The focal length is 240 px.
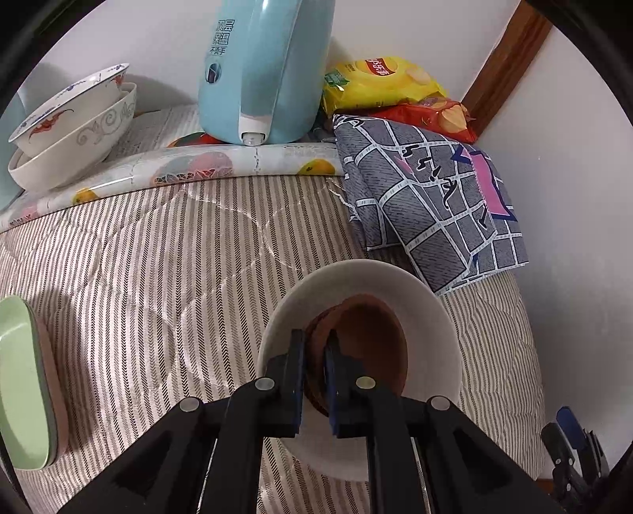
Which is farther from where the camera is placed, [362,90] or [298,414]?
[362,90]

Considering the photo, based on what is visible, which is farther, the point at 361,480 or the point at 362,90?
the point at 362,90

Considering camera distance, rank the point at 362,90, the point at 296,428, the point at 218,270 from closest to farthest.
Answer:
1. the point at 296,428
2. the point at 218,270
3. the point at 362,90

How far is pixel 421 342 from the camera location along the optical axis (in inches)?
5.68

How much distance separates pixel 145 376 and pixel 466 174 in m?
0.367

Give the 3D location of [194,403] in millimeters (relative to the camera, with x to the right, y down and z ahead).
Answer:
(-38, 42, 65)

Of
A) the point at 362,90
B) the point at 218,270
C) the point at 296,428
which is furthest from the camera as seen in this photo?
the point at 362,90

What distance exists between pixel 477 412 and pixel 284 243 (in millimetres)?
250

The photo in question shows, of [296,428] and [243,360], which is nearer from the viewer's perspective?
[296,428]

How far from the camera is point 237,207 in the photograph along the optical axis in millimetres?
203

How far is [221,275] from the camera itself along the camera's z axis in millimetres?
174

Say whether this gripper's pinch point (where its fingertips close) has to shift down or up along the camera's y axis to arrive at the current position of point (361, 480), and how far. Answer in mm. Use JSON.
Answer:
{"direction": "down", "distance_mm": 63}

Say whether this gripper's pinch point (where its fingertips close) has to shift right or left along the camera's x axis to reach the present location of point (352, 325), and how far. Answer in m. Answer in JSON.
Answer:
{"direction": "right", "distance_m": 0.023}

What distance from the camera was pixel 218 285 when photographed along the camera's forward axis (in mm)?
170

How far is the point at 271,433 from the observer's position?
65mm

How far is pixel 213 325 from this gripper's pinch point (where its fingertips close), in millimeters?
74

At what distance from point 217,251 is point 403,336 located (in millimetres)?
147

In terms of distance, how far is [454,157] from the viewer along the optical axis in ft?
0.718

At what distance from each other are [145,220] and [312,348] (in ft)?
0.596

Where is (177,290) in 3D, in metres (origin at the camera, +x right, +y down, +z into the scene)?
(-0.100, 0.011, 0.160)

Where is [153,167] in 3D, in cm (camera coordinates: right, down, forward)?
(-14.6, -9.9, 17.3)

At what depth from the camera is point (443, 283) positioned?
0.163 m

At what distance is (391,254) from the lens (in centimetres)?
22.2

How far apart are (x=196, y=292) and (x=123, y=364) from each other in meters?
0.080

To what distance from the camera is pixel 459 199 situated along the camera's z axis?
231mm

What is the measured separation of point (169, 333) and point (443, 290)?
0.201m

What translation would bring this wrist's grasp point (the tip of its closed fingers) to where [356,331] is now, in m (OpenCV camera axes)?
(0.026, -0.002, 0.006)
